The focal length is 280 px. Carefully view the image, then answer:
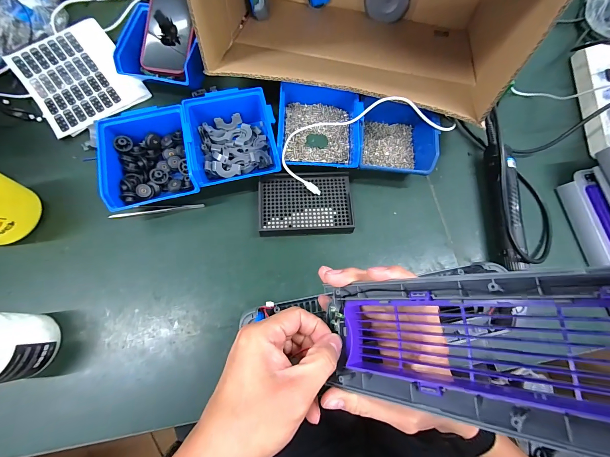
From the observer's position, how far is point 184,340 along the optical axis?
1.191 feet

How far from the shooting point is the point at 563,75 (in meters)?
0.543

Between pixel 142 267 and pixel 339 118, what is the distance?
36.6cm

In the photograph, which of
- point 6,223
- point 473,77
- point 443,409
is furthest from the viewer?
point 473,77

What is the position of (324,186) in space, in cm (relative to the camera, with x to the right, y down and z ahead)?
(2.9, -6.2, 42.2)

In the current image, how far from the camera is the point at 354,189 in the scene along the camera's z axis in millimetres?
427

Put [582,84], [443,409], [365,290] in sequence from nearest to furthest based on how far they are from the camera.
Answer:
[443,409] < [365,290] < [582,84]

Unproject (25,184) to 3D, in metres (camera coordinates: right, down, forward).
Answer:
(-0.411, -0.064, 0.416)

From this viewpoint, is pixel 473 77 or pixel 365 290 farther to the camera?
pixel 473 77

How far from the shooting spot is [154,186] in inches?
16.18

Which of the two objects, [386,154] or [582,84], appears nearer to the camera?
[386,154]

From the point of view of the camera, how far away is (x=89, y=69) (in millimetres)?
492

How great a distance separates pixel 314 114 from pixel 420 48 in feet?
0.797

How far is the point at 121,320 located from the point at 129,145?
246 millimetres

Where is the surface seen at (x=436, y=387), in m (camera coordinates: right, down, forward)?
(0.087, 0.106, 0.187)

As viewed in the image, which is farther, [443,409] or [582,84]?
[582,84]

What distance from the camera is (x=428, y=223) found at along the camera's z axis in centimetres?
42.7

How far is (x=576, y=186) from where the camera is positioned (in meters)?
0.434

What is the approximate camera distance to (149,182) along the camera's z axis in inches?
16.15

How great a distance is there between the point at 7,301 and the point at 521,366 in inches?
22.39

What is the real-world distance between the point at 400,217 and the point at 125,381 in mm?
424

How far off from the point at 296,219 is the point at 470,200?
28.1cm

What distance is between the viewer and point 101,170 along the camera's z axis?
0.365m
